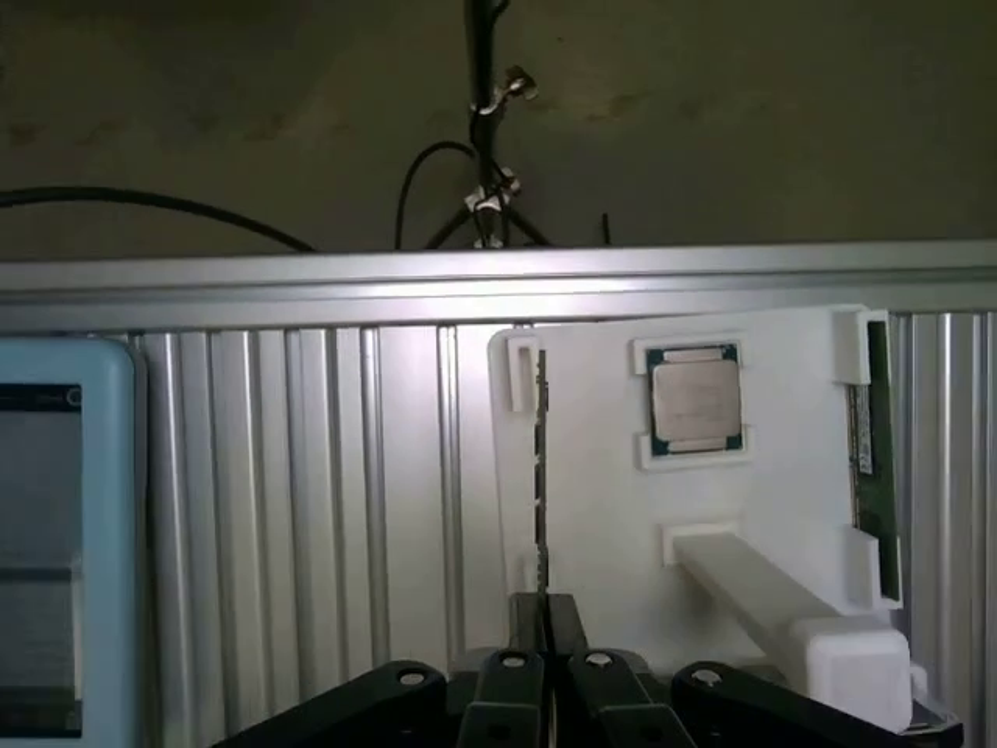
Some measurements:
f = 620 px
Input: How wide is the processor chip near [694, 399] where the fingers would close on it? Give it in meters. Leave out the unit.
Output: 0.045
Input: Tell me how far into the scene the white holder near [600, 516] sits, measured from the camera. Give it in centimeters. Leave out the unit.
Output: 31.2
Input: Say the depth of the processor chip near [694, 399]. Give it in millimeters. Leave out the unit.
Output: 297
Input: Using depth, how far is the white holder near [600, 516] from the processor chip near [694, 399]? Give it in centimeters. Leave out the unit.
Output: 7.5
